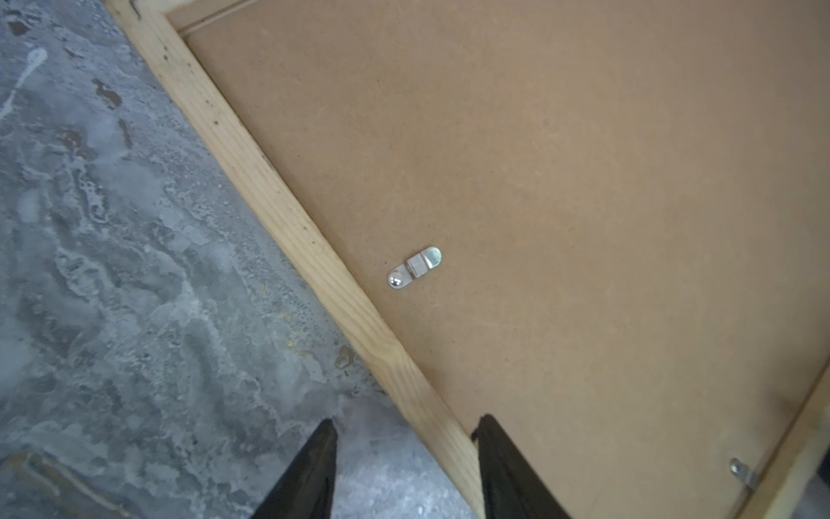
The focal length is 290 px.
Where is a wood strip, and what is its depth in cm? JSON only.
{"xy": [148, 29], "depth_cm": 10.3}
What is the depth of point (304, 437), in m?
0.114
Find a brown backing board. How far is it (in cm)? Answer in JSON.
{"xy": [598, 146], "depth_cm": 15.4}
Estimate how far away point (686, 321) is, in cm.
15.4
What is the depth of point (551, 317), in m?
0.136
